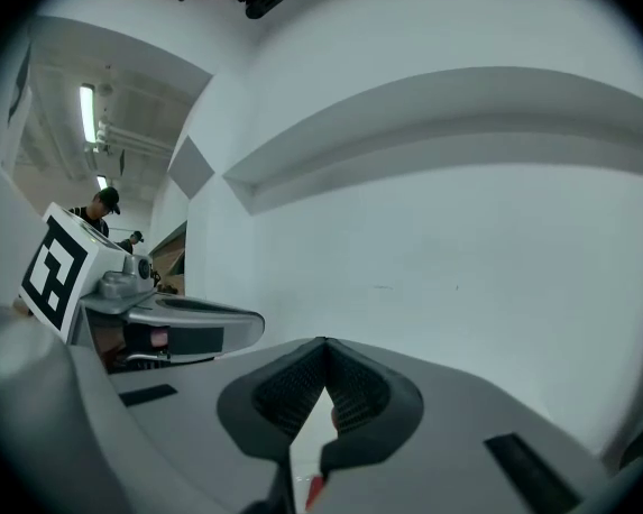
measured depth of pixel (219,293)	61.1 cm
which nearer pixel (440,240) vs pixel (268,111)	pixel (440,240)
Euclidean distance pixel (268,111) to pixel (440,240)	64.6 cm
pixel (295,293)/pixel (406,161) closer to camera	pixel (406,161)
pixel (364,116) z distance from camera	34.0 cm
true distance pixel (295,293) to pixel (364,116)	55.0 cm
camera depth of pixel (370,290)	41.1 cm
distance pixel (406,161) to pixel (219,293)	76.7 cm
